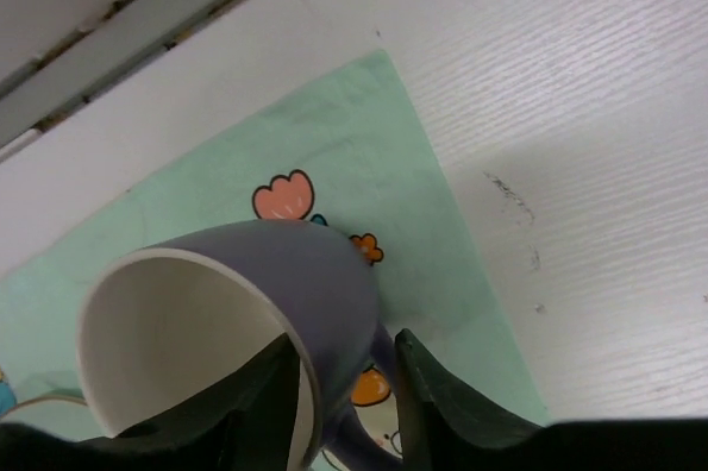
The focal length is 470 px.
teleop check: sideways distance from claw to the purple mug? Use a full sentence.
The left/right gap between the gripper fingers and the purple mug measures 62 mm left.
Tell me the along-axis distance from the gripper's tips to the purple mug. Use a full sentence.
Counting only the direction the gripper points, the purple mug is ahead of the jaw tips by 27 mm.
